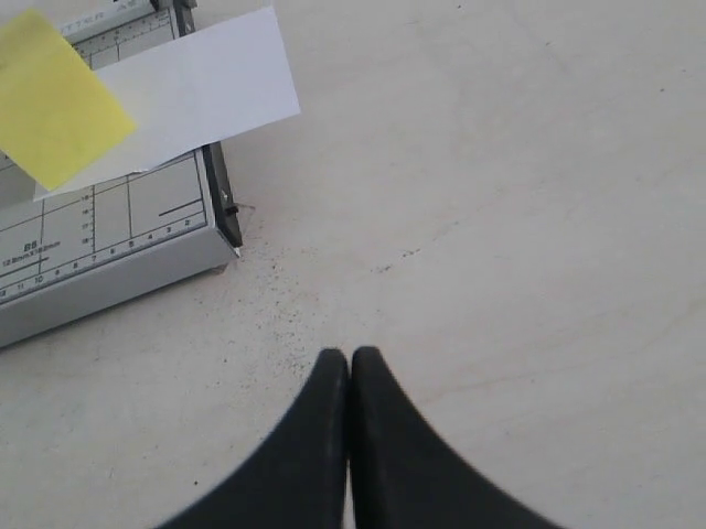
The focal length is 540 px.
The image puts pixel (x=198, y=355) at a depth of 11.0 inches.
Out of pixel (x=321, y=465) and pixel (x=56, y=84), the one further from the camera is pixel (x=56, y=84).
Pixel (x=102, y=395) is farther from the camera than pixel (x=586, y=379) by 2.0 inches.
